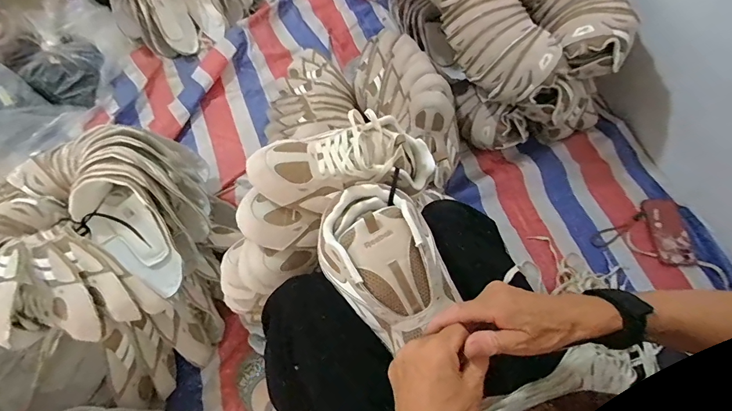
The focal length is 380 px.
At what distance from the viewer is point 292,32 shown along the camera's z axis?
48.91 inches

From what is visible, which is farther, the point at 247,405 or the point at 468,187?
the point at 468,187

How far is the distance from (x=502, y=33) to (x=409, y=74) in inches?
7.92

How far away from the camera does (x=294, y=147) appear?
523 millimetres

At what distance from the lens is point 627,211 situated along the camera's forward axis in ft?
2.902

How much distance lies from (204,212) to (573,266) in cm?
78.7

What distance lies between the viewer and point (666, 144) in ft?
3.187

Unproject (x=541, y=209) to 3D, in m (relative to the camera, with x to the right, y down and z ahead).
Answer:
(0.413, 0.009, 0.906)

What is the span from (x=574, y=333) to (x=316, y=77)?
0.841 metres

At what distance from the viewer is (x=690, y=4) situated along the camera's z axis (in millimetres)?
886

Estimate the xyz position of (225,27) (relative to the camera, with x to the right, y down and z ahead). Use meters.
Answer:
(-0.427, -0.542, 1.169)

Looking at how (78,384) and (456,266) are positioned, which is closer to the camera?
(456,266)

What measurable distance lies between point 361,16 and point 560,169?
788 mm

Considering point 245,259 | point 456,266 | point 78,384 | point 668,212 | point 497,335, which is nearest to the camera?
point 497,335

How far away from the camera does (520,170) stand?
93.9 cm

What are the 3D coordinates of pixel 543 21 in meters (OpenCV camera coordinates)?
(0.404, -0.420, 0.876)

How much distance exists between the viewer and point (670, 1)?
948 millimetres

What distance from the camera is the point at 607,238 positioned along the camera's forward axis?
867 millimetres

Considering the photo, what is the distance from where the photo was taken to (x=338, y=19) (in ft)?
4.055

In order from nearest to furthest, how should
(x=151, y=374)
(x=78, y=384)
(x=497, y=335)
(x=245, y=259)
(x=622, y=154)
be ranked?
(x=497, y=335), (x=245, y=259), (x=151, y=374), (x=78, y=384), (x=622, y=154)

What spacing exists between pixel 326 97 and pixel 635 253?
0.778 metres

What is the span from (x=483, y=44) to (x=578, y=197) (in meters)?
0.427
